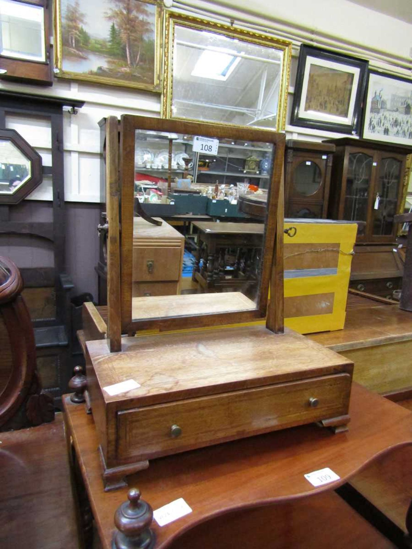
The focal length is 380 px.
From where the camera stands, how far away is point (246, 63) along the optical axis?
2455mm

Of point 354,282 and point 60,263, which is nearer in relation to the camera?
point 60,263

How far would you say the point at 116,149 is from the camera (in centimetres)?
79

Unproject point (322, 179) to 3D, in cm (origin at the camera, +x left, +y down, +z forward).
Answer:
(-75, -62, 249)

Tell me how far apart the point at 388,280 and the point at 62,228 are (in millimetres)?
2197

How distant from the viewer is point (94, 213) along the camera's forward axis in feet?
7.52

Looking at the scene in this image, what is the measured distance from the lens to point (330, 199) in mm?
2656

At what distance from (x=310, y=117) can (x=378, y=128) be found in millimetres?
688

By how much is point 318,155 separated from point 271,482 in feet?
6.98

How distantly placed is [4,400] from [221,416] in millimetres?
641

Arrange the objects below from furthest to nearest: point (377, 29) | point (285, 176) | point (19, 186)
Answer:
point (377, 29)
point (285, 176)
point (19, 186)

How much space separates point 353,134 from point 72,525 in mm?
2981

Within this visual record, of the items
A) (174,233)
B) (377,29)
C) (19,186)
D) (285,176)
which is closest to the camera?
(174,233)

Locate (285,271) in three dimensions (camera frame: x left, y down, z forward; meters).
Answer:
(-0.29, -0.01, 1.40)

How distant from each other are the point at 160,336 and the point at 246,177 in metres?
0.49

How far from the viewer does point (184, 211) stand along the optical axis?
117 cm

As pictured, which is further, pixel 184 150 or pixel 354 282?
pixel 354 282

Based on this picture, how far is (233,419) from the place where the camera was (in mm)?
783

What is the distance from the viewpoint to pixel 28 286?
213 centimetres

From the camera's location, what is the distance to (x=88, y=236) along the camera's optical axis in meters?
2.32

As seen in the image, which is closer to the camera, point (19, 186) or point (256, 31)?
point (19, 186)

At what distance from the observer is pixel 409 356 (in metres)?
1.73

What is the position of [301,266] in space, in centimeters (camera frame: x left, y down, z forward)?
(-36, -3, 143)
